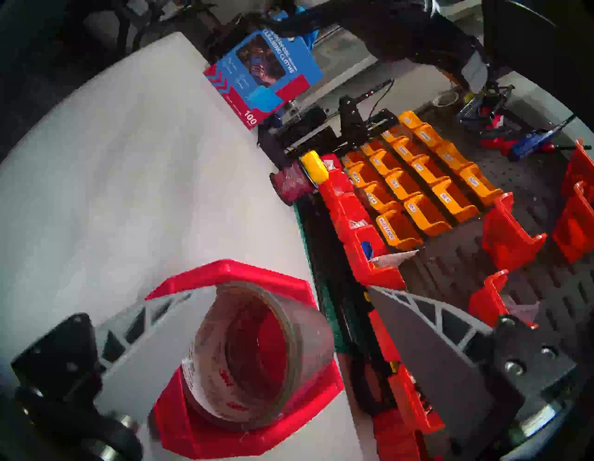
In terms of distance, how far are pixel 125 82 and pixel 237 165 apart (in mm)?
222

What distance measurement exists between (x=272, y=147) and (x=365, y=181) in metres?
0.30

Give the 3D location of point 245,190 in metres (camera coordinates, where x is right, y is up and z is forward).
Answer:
(-0.085, 0.069, 0.400)

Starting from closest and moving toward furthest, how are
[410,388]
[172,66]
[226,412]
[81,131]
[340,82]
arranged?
[226,412] < [81,131] < [410,388] < [172,66] < [340,82]

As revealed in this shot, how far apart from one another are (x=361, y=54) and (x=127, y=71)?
126.6 centimetres

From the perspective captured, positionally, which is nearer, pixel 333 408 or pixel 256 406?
pixel 256 406

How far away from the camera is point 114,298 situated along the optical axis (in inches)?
5.39

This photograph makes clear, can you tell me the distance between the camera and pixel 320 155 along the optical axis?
0.76 metres

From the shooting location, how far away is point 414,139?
64.7cm

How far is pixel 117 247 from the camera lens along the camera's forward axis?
157 millimetres

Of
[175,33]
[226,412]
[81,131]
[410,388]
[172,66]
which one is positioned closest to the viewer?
[226,412]

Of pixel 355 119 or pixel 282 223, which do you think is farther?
pixel 355 119

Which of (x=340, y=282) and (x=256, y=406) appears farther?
(x=340, y=282)

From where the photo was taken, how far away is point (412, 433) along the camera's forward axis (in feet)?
1.01

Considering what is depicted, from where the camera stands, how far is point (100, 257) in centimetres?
14.1

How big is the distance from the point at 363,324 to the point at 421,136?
548 mm

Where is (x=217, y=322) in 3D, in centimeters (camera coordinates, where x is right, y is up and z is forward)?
(-6.1, -7.5, 17.6)

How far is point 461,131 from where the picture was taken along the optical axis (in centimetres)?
62.0

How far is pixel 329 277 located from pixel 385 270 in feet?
0.61

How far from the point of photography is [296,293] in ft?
0.72

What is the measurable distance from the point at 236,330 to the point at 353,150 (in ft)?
2.02

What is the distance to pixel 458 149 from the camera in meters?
0.60

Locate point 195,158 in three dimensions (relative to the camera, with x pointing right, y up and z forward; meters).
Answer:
(-0.138, 0.100, 0.308)
